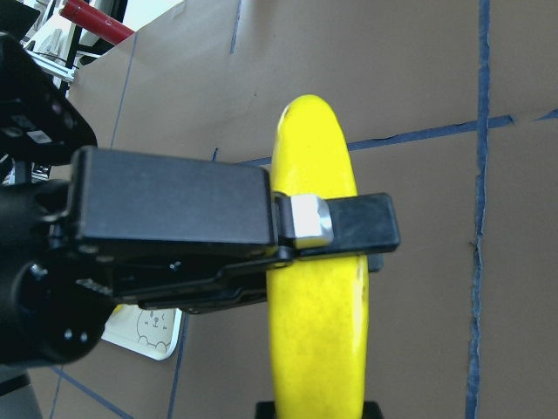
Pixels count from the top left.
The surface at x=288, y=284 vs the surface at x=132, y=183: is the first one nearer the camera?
Nope.
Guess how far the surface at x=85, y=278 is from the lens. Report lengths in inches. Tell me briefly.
About 5.3 inches.
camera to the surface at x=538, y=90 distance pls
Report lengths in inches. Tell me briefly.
The depth is 13.4 inches.
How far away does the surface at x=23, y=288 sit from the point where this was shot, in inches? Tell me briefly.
Approximately 4.6 inches.
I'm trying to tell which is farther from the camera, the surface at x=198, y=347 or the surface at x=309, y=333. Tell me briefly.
The surface at x=198, y=347 lies farther out.
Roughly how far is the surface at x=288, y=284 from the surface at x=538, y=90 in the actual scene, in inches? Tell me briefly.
They're about 12.8 inches apart.
